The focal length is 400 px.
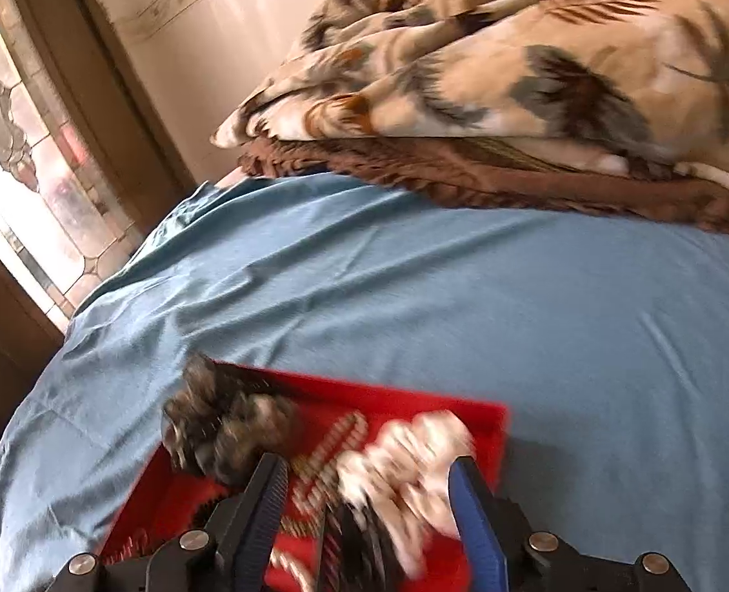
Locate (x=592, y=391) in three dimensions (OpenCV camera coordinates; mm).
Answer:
(157, 60, 233)

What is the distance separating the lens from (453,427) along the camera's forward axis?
20.1cm

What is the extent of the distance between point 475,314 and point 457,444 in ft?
0.485

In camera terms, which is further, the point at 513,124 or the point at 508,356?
the point at 513,124

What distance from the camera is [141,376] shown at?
39.2cm

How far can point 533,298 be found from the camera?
31.5 centimetres

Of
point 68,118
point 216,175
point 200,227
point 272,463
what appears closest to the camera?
point 272,463

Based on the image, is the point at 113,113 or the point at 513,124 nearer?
the point at 513,124

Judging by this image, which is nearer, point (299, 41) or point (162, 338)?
point (162, 338)

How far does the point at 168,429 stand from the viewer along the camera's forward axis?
24.7 cm

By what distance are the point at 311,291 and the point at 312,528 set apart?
9.04 inches

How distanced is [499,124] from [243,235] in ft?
1.226

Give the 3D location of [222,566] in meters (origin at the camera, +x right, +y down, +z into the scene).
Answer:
(-0.029, 0.053, 0.062)

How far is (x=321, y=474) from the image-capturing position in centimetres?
23.3

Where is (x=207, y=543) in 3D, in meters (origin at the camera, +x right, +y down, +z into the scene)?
(-0.033, 0.050, 0.066)

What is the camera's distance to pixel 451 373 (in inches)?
11.06

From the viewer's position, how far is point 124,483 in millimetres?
271

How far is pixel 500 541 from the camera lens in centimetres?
7.1

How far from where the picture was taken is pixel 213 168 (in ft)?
3.560

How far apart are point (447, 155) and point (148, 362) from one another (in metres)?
0.422

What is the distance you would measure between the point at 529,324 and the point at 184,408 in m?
0.269

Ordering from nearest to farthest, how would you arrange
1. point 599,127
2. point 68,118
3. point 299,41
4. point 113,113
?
point 599,127, point 299,41, point 68,118, point 113,113

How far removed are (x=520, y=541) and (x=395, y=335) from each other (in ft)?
0.840
